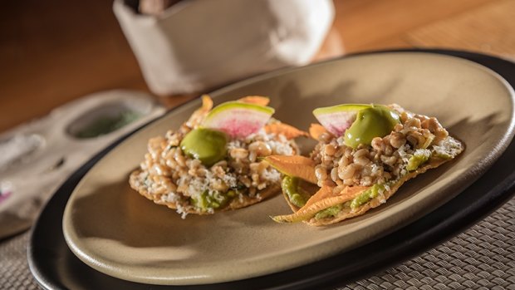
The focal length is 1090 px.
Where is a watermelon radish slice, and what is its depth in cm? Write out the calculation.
Position in the image: (237, 118)
Edge pixels: (203, 120), (272, 114)
Size in the image = √((272 − 203)² + (120 − 114)²) = 69 px
Real size ≈ 4.1 cm
Distance = focal length × real size ÷ size in the image = 1090 × 4.1 ÷ 69 = 64.8 cm
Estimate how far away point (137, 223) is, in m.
0.624
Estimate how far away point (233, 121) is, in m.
0.645
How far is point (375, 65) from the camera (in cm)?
68.4
